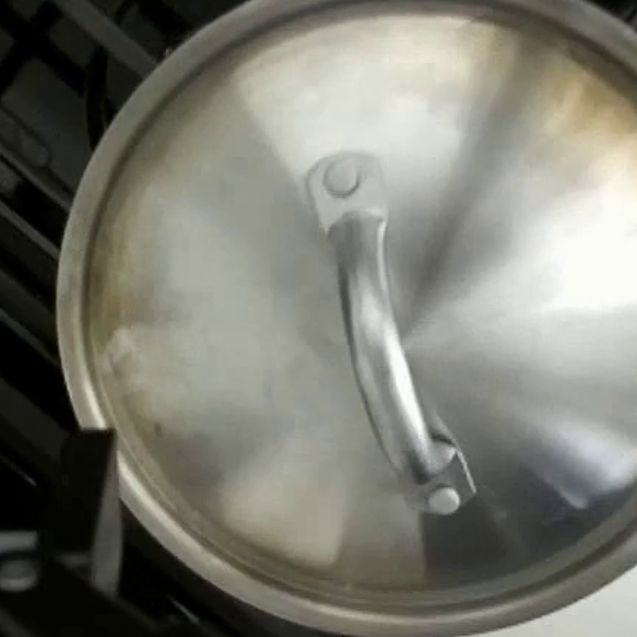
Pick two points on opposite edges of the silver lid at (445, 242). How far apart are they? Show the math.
Real size ≈ 16.5 cm
Opposite edges: (225, 588), (595, 9)
Size in pixels = √((595 - 225)² + (588 - 9)²) = 687 px
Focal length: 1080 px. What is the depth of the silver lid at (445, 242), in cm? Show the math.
Depth = focal length · real size / size in pixels = 1080 · 16.5 / 687 = 25.9 cm
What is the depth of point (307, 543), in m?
0.28
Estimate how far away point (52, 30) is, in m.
0.39
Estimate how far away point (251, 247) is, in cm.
27.2
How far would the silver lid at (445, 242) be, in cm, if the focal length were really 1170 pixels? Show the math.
Depth = focal length · real size / size in pixels = 1170 · 16.5 / 687 = 28.1 cm
